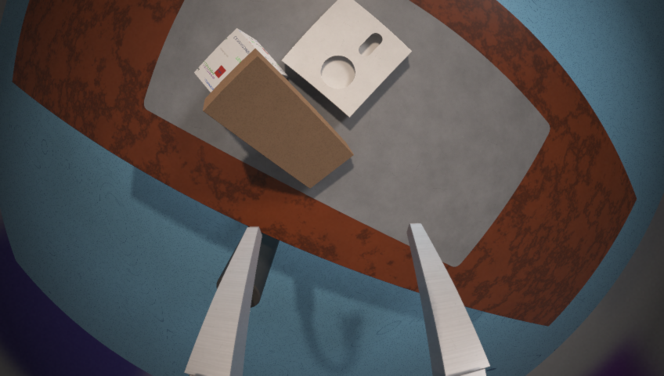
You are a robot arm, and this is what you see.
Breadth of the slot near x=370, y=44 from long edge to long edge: 0.017 metres
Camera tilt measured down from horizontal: 69°
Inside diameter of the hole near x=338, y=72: 0.044 metres
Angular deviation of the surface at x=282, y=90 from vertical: 58°
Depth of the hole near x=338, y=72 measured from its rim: 0.006 metres
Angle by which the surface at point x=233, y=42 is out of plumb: 90°
